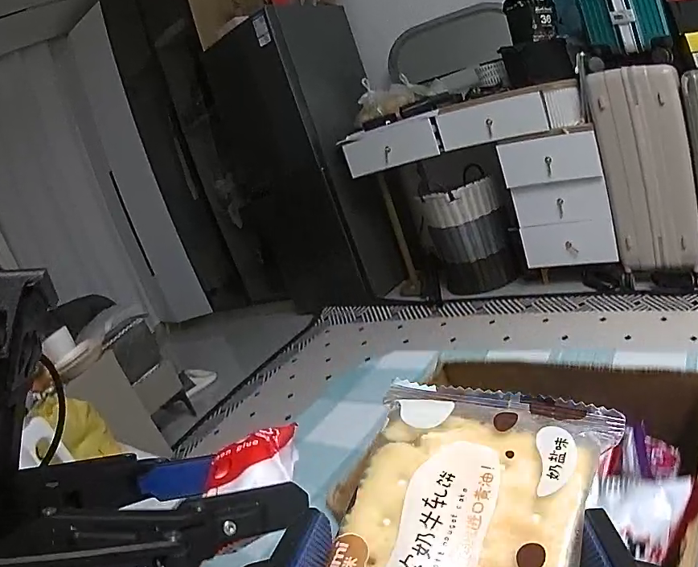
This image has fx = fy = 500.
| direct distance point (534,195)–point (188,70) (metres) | 1.86 |
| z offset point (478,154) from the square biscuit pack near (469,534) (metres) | 2.04 |
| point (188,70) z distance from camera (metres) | 2.35 |
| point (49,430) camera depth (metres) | 0.66 |
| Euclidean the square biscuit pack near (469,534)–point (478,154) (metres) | 2.21 |
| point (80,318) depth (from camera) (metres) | 1.81 |
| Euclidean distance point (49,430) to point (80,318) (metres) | 1.31 |
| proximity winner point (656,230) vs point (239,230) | point (656,230) |
